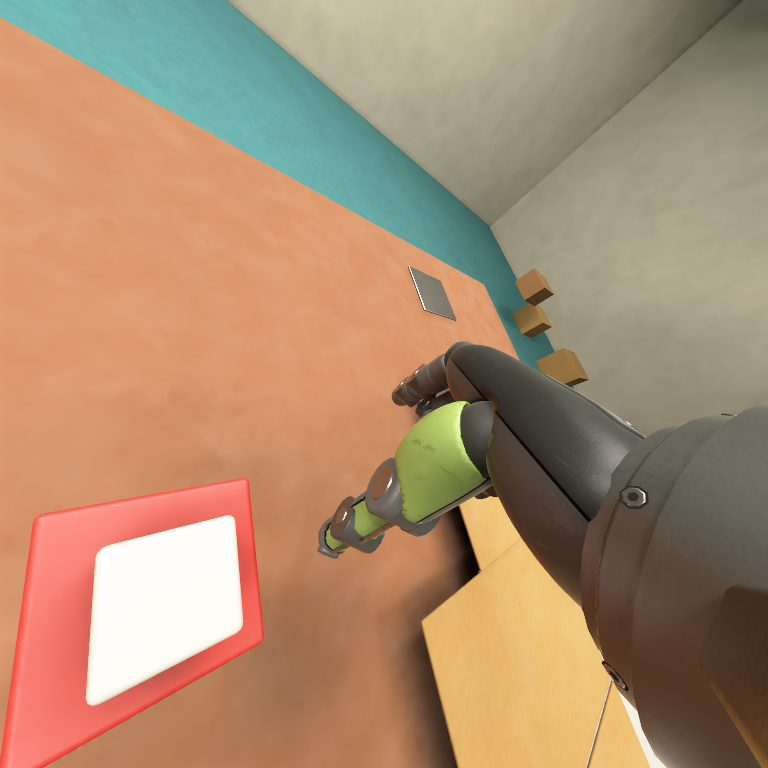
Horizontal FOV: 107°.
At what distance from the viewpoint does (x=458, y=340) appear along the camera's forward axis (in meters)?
0.53

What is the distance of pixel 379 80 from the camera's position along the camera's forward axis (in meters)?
3.24

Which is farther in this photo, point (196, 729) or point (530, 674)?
point (530, 674)

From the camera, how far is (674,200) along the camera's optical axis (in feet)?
12.35

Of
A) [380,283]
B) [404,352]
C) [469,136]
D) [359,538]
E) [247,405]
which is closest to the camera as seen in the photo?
[359,538]

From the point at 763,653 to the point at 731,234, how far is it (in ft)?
18.55

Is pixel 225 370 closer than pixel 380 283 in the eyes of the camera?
Yes

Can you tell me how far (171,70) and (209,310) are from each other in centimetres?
250.4

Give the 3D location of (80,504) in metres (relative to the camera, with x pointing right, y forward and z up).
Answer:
(-0.163, 0.152, -0.065)

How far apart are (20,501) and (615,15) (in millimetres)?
6033

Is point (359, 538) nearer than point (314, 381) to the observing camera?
Yes

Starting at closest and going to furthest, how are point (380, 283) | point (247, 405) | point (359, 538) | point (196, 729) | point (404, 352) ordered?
point (359, 538) → point (196, 729) → point (247, 405) → point (404, 352) → point (380, 283)

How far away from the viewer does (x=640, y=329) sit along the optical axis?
3.97 meters

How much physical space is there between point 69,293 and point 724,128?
628.4 centimetres

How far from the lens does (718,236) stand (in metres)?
3.47

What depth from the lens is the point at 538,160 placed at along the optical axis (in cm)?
468.4

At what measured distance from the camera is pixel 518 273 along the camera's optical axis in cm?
524.0

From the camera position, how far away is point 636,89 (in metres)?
4.06

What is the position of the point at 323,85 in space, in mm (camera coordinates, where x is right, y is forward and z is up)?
(-667, 3113, 3289)

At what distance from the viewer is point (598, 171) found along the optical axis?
14.412ft

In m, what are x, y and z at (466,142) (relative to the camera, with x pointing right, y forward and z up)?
(1.204, 4.121, 3.523)

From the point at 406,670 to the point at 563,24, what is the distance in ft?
18.45

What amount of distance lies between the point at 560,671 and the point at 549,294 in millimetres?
3783
